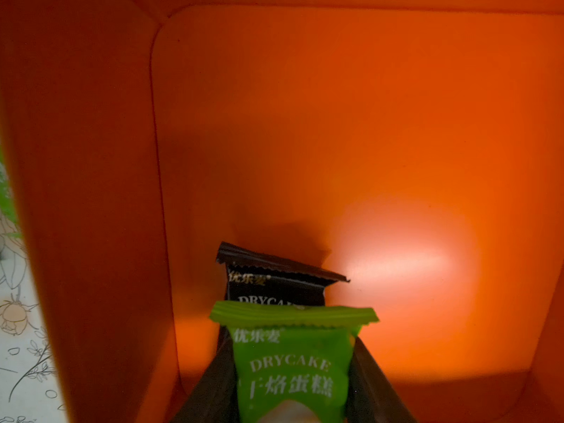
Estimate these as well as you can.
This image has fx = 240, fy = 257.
With the green sealed cookie packet @ [291, 366] set to zero depth, the storage box @ [312, 128] sits at 2.8 cm.
Between pixel [469, 338] and pixel [561, 79], the object deeper in the scene is pixel [469, 338].
In camera coordinates, the black sealed packet @ [275, 285] has a depth of 9.8 cm.
By my estimate, pixel [177, 66] is 9.4 cm from the camera.
The estimated distance from the green sealed cookie packet @ [291, 366] to the storage box @ [312, 128] is 8.0 cm.
In camera coordinates, pixel [191, 89] has a depth of 9.6 cm.
